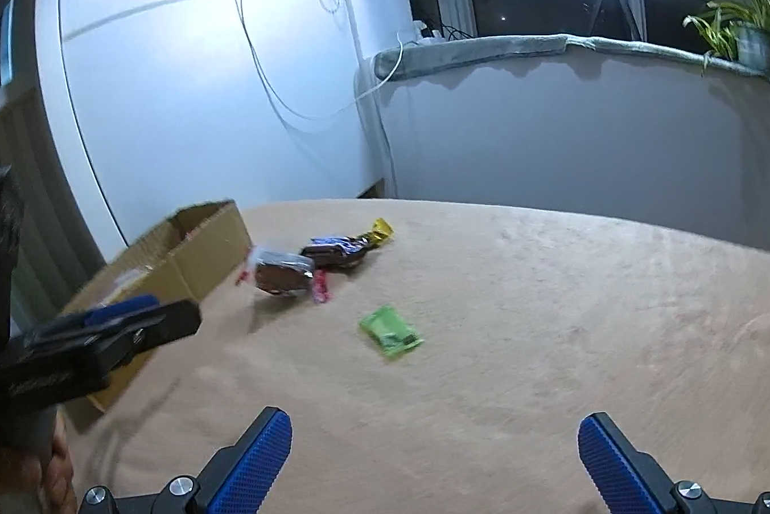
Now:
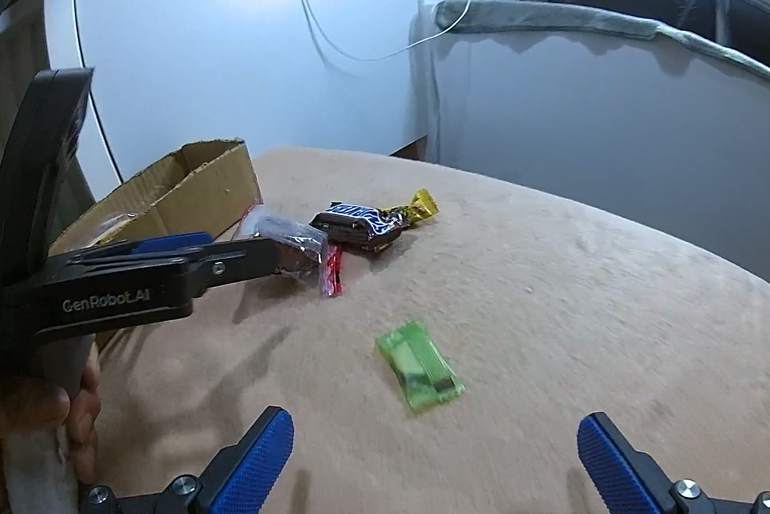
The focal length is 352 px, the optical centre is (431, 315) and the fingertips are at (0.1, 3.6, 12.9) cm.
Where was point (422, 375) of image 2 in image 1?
[392, 336]
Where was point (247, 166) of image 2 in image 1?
[239, 221]
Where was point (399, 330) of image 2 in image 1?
[374, 313]
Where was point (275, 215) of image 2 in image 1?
[271, 250]
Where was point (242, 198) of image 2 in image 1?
[239, 245]
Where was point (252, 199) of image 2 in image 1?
[247, 245]
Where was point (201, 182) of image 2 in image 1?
[205, 235]
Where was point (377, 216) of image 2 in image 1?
[347, 242]
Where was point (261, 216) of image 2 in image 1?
[262, 251]
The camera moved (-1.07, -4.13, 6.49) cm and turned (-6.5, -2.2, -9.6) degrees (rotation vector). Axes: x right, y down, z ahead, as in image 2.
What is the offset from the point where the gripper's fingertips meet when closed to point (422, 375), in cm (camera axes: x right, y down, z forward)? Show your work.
In image 1: (392, 336)
Lens distortion: small
Corrected for the turn = (392, 336) rotated by (6.5, 2.2, 9.6) degrees = (406, 291)
Parallax in y = 291 - 375 = -84 px
Pixels from centre = 291 - 315 = -24 px
Depth = (focal length * move down - pixels from centre * move ahead) / parallax = (352 * (-4.13) - (-24) * 6.49) / (-84) = (-1453.76 - (-155.76)) / (-84) = -1298 / (-84) = 15.5 cm
Right of the camera = (x - centre x) * depth / focal length = (422 - 431) * 15.5 / 352 = -0.4 cm
Down from the camera = (y - centre y) * depth / focal length = (375 - 315) * 15.5 / 352 = 2.6 cm
Offset = (right, down, depth) - fingertips = (-0.4, 2.6, 15.5) - (0.1, 3.6, 12.9) = (-0.5, -1.0, 2.6) cm
Would closing now pinch that exact spot? no
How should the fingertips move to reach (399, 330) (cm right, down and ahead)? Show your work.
In image 1: (374, 313)
Lens distortion: small
Corrected for the turn = (374, 313) rotated by (6.5, 2.2, 9.6) degrees = (392, 265)
Parallax in y = 265 - 330 = -65 px
Pixels from centre = 265 - 315 = -50 px
Depth = (focal length * move down - pixels from centre * move ahead) / parallax = (352 * (-4.13) - (-50) * 6.49) / (-65) = (-1453.76 - (-324.5)) / (-65) = -1129.26 / (-65) = 17.4 cm
Right of the camera = (x - centre x) * depth / focal length = (399 - 431) * 17.4 / 352 = -1.6 cm
Down from the camera = (y - centre y) * depth / focal length = (330 - 315) * 17.4 / 352 = 0.7 cm
Offset = (right, down, depth) - fingertips = (-1.6, 0.7, 17.4) - (0.1, 3.6, 12.9) = (-1.7, -2.9, 4.5) cm
Would closing now pinch that exact spot? no
